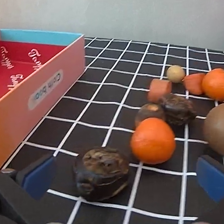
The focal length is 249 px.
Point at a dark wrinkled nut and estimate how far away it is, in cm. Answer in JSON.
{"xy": [101, 178], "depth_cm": 17.1}
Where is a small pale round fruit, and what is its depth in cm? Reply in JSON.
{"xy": [175, 73], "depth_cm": 34.3}
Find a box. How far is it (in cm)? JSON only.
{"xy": [0, 129], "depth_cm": 19.3}
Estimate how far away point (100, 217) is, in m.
0.17
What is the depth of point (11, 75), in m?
0.35
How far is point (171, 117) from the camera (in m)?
0.26
